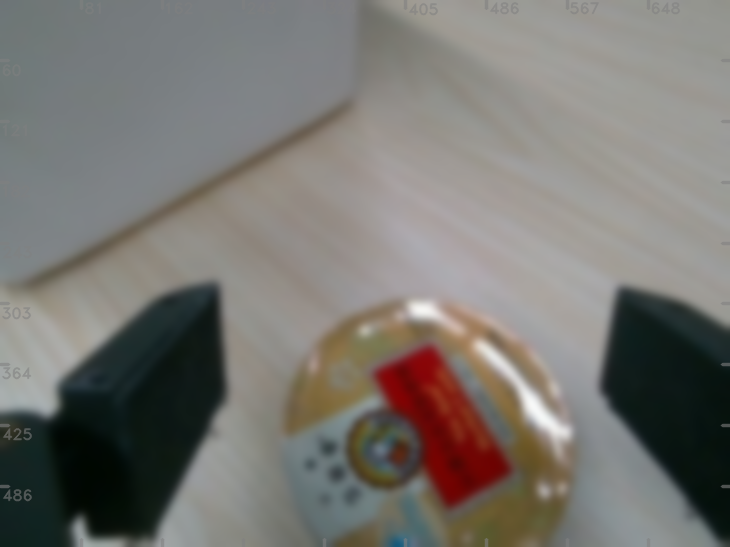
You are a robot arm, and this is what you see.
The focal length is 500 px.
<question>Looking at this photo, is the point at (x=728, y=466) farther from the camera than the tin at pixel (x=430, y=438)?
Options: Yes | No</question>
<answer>No</answer>
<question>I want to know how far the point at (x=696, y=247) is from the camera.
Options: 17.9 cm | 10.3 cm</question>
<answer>17.9 cm</answer>
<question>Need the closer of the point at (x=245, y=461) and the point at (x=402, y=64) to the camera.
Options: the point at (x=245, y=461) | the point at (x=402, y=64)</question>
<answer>the point at (x=245, y=461)</answer>
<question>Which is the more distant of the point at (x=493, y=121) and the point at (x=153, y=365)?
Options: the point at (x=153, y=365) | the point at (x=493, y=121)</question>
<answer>the point at (x=493, y=121)</answer>
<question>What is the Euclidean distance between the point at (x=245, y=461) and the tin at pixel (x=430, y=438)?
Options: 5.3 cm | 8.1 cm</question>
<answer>5.3 cm</answer>
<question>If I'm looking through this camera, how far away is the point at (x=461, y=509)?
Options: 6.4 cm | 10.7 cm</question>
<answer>10.7 cm</answer>
